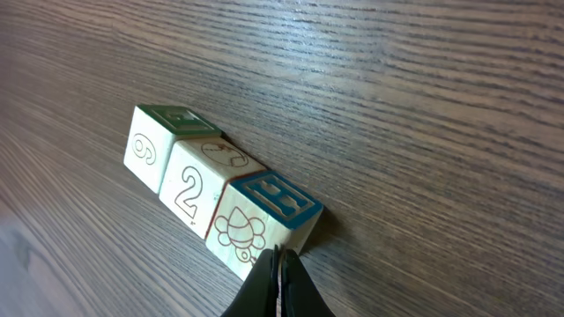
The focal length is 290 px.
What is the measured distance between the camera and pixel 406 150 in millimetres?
98

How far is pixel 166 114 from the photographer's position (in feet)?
0.428

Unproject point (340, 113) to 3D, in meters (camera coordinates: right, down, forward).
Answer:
(0.023, -0.017, 0.109)

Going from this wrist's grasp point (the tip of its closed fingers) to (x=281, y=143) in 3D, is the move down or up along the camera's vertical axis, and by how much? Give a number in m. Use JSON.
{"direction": "up", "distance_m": 0.041}

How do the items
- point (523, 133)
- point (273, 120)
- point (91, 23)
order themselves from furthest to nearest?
1. point (91, 23)
2. point (273, 120)
3. point (523, 133)

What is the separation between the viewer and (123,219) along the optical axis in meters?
0.197

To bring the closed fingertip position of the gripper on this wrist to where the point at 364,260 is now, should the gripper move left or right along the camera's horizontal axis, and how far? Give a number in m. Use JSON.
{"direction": "right", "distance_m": 0.033}

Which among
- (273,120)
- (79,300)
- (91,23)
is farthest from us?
(79,300)

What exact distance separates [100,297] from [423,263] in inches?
9.70

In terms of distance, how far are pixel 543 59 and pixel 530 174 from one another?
32 millimetres

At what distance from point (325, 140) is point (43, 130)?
26.2 cm

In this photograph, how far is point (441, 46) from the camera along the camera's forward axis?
89 millimetres

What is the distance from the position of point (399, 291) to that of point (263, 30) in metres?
0.117

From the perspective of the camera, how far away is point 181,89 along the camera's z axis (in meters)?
0.151

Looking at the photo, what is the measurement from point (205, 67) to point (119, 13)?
8.0 cm

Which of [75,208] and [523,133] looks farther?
[75,208]

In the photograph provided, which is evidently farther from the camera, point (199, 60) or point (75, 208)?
point (75, 208)

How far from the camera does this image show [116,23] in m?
0.174

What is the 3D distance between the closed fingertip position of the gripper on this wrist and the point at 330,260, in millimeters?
33

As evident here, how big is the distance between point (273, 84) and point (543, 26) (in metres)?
0.087

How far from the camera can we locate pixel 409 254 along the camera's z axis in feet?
0.334

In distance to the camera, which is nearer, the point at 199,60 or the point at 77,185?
the point at 199,60

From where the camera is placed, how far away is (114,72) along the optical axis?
181 millimetres

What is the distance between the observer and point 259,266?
0.255ft

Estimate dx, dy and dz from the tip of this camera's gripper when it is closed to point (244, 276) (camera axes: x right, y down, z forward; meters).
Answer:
(-0.012, 0.008, 0.008)

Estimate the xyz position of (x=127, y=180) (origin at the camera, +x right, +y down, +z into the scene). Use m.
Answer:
(-0.101, 0.015, 0.188)

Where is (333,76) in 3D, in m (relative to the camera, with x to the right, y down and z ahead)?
(0.021, -0.031, 0.108)
